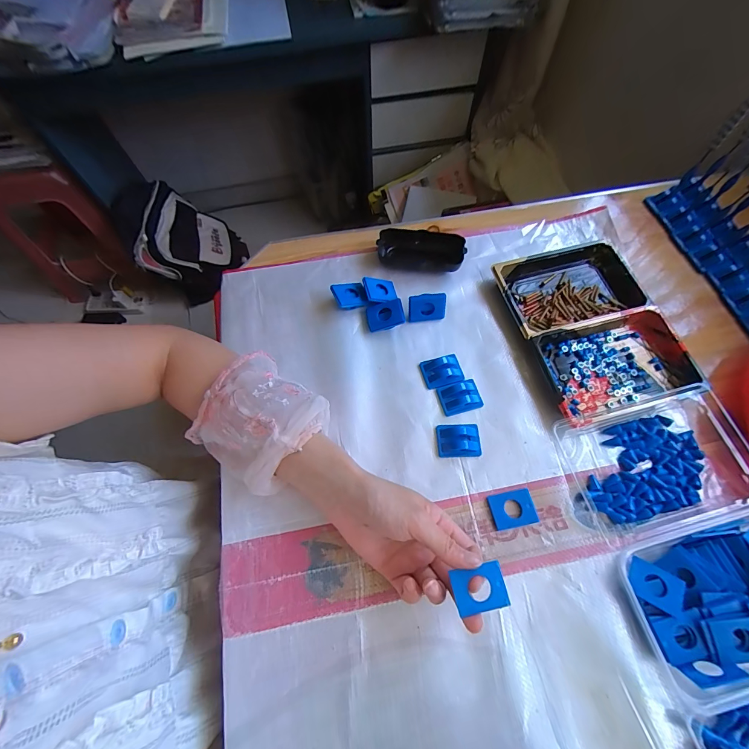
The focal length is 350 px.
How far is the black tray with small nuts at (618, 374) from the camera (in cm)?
38.8
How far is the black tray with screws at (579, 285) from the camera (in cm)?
43.3
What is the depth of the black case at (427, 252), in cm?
46.1
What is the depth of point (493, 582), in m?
0.272
